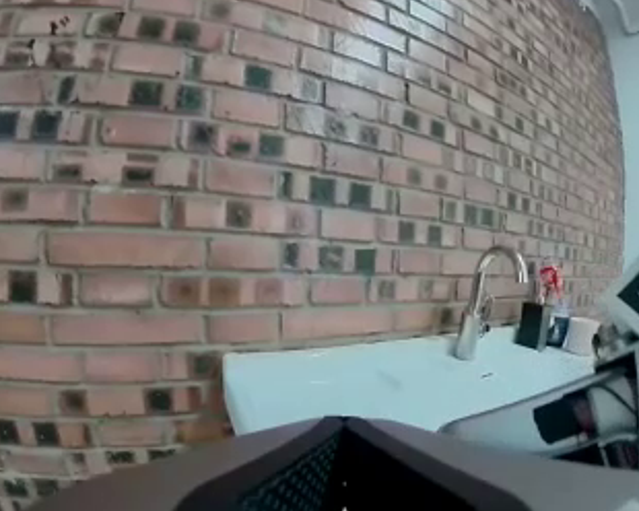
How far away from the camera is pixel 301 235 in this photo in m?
0.533

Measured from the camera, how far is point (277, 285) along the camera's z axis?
51.9cm

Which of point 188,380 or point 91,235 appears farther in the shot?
point 188,380

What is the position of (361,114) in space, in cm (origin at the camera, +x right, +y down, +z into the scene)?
(7.9, -27.4, 56.6)

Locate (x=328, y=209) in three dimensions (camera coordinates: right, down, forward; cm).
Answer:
(1.6, -8.3, 54.9)

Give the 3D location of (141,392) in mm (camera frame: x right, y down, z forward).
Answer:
(-286, 216, 437)

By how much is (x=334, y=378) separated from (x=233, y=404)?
17.2 centimetres

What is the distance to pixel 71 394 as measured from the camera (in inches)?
15.45

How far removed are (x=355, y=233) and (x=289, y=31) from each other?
397 millimetres

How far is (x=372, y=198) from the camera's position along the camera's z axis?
22.95 inches

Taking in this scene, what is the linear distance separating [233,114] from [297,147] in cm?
11.9

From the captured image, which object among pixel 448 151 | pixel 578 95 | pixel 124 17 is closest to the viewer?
pixel 124 17

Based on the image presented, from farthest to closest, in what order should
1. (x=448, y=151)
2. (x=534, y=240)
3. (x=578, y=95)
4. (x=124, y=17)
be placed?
1. (x=578, y=95)
2. (x=534, y=240)
3. (x=448, y=151)
4. (x=124, y=17)

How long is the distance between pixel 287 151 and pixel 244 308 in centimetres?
27.2

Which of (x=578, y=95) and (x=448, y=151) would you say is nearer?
(x=448, y=151)

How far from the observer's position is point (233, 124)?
0.478 metres

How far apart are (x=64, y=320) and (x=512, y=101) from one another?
1.142 metres

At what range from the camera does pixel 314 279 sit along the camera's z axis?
0.545m

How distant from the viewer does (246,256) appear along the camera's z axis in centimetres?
49.7

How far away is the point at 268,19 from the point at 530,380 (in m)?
0.886

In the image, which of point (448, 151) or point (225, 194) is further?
point (448, 151)

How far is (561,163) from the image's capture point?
0.878 meters

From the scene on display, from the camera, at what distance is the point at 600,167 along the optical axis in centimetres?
104.2
